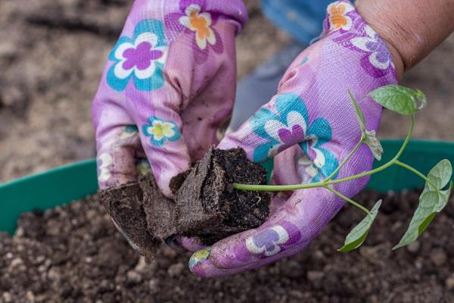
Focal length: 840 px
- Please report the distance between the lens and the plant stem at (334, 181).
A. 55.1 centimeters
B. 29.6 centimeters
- A
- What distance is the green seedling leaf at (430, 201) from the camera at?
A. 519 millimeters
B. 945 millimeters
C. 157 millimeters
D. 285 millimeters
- A
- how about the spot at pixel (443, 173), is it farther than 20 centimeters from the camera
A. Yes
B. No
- A
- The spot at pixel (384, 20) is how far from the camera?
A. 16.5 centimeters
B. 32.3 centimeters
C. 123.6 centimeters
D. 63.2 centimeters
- D
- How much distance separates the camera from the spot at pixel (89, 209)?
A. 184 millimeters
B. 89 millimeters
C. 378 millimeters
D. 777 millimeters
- D
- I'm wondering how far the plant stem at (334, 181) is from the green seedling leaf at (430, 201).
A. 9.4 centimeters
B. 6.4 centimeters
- B
